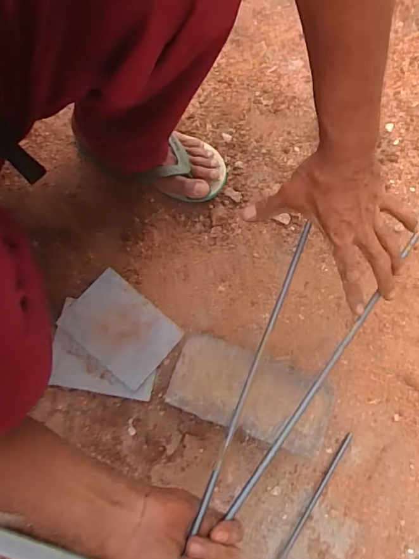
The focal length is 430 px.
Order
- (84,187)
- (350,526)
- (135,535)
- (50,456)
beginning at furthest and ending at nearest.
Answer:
(84,187), (350,526), (50,456), (135,535)

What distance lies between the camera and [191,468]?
0.598 meters

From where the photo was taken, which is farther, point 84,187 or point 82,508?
point 84,187

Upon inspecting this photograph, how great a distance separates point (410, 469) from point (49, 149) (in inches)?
29.24

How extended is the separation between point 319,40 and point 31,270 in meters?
0.535

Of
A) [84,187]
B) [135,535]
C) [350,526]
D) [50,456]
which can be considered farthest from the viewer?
[84,187]

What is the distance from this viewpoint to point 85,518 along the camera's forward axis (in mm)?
372

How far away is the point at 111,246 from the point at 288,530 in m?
0.482

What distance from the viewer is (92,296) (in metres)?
0.637

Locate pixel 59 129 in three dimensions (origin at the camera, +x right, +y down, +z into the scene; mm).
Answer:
(-251, -251, 720)

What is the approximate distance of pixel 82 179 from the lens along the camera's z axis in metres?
0.686

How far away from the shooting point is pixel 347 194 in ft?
1.414

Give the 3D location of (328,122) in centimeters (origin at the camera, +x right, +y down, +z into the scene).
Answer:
(10.6, -14.1, 38.3)

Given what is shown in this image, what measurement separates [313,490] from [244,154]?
0.523m

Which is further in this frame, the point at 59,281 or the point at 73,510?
the point at 59,281

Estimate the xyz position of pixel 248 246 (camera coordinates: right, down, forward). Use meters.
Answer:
(0.062, -0.052, 0.684)

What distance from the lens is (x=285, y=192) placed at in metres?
0.466

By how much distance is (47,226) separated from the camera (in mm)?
683

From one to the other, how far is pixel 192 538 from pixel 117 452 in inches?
9.84

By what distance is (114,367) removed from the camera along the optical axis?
2.042 ft

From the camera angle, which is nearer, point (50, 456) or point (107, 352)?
point (50, 456)

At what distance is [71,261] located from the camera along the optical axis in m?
0.670

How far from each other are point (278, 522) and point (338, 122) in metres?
0.523
